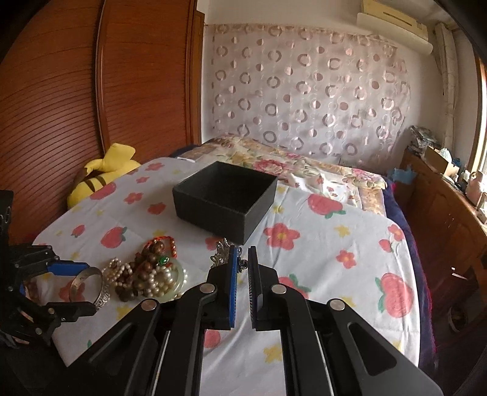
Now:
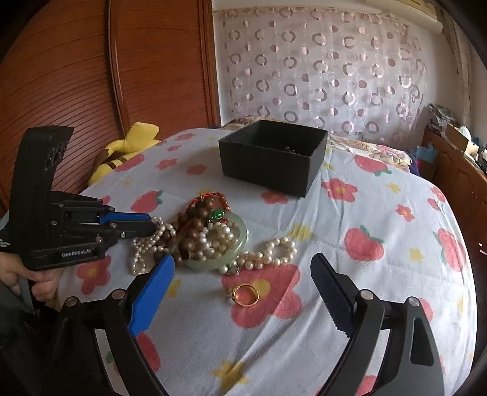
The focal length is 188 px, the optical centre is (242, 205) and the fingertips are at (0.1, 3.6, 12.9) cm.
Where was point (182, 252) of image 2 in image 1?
[134, 290]
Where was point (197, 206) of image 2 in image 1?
[149, 249]
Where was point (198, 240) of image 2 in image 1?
[147, 280]
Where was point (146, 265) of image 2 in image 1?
[110, 295]
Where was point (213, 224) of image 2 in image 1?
[160, 267]
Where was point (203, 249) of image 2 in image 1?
[151, 288]
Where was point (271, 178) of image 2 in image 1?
[213, 226]
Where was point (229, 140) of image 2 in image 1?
[180, 189]
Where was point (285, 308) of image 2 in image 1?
[207, 339]
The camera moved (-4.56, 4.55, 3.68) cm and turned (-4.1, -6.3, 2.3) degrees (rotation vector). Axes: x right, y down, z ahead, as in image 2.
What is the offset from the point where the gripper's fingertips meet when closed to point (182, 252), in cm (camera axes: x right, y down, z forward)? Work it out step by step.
Same point in image 1: (134, 290)
Lens distortion: too large to triangulate
Estimated depth ≈ 14.8 cm
Right of the camera ≈ -5.0 cm
Down from the camera ≈ 3.9 cm
Offset = (right, down, depth) − fingertips = (-5.0, 3.9, 14.8) − (0.1, 3.6, 12.9) = (-5.1, 0.3, 1.9) cm
Between the fingers? no
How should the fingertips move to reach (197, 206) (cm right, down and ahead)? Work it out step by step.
Same point in image 1: (149, 249)
Lens distortion: too large to triangulate
Estimated depth ≈ 21.1 cm
Right of the camera = (x − centre x) × depth ÷ focal length = (197 − 242) × 21.1 ÷ 188 = -5.1 cm
Down from the camera = (y − centre y) × depth ÷ focal length = (206 − 205) × 21.1 ÷ 188 = 0.1 cm
Offset = (right, down, depth) − fingertips = (-5.1, 0.1, 21.1) − (0.1, 3.6, 12.9) = (-5.2, -3.5, 8.2) cm
Between the fingers? no
